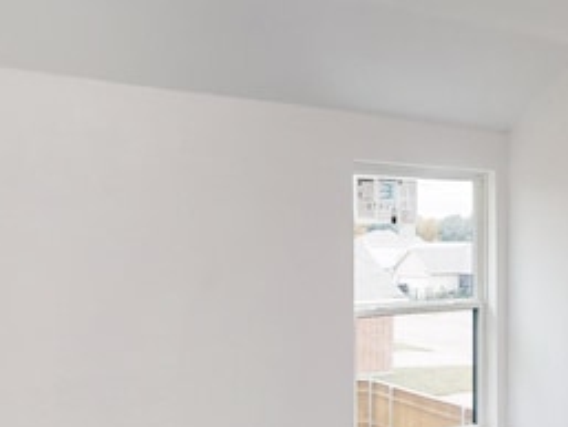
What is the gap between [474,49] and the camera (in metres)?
2.75

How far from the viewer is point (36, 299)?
8.10ft

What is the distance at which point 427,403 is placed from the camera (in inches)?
130

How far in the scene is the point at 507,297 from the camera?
3373 millimetres

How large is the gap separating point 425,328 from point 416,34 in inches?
62.6

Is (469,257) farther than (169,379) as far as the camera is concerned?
Yes

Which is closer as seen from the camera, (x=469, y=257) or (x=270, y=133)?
(x=270, y=133)

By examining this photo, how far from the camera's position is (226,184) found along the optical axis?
2774 millimetres

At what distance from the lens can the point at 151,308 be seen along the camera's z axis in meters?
2.62

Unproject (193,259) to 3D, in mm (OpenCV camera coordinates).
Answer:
(-369, 205, 2701)

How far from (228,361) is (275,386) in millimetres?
260

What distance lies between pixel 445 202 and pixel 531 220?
1.60ft

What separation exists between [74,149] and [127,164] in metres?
0.20

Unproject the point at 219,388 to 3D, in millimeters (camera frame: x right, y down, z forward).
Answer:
(-264, 771, 2719)

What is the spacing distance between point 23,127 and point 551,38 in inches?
90.1

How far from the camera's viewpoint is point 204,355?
270 centimetres

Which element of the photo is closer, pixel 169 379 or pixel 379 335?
pixel 169 379

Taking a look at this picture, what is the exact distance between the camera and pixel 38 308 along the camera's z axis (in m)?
2.47

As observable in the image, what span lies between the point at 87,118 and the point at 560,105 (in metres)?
2.26

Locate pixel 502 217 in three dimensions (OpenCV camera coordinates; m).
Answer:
(1.27, 0.03, 3.38)

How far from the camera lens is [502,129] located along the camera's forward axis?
336 cm
